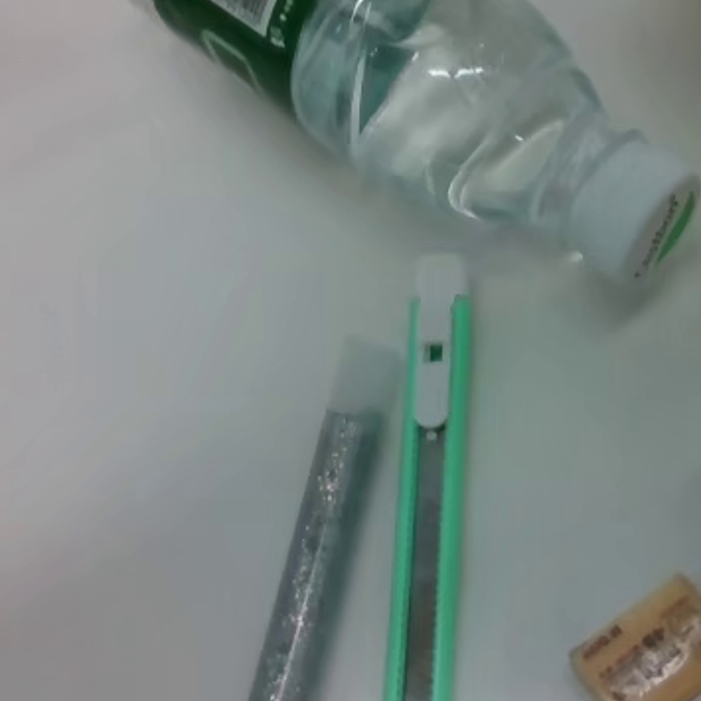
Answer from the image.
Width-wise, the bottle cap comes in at 2.6 centimeters.
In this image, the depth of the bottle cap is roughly 27.1 centimeters.
